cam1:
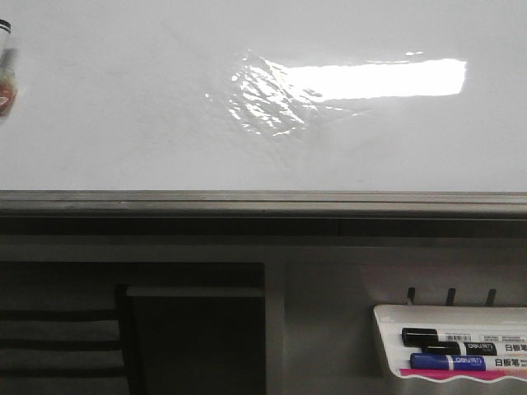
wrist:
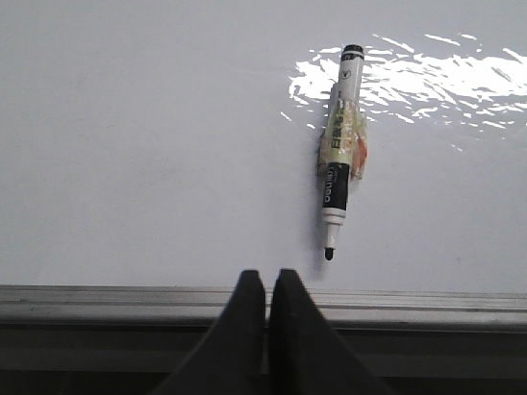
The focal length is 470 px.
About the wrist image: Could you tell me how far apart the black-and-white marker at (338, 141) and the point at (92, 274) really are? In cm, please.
15.9 cm
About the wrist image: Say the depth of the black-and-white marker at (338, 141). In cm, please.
27.9 cm
